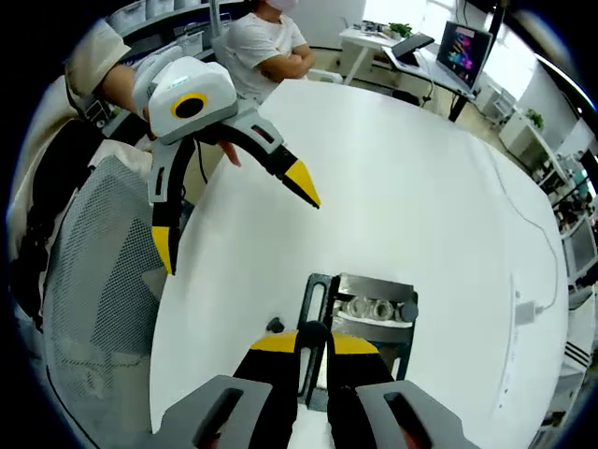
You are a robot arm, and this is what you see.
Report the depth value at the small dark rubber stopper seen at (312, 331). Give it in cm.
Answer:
approx. 12 cm
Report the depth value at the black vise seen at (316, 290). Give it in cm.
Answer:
approx. 21 cm
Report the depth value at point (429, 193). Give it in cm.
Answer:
approx. 28 cm
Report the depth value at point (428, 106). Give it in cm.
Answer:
approx. 148 cm
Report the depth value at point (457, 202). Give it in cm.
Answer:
approx. 28 cm
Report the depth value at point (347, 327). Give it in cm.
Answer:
approx. 16 cm
